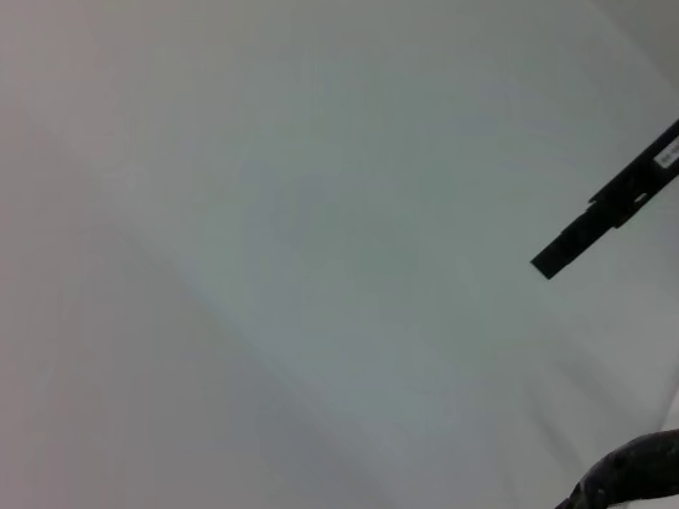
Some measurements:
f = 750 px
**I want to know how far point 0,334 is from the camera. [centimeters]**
38.5

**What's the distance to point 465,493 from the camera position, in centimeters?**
49.8

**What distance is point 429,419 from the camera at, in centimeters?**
51.0

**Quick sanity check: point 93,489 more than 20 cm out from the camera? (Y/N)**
Y

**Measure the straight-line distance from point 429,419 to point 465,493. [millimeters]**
52

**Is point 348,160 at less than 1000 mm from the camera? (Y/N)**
Y

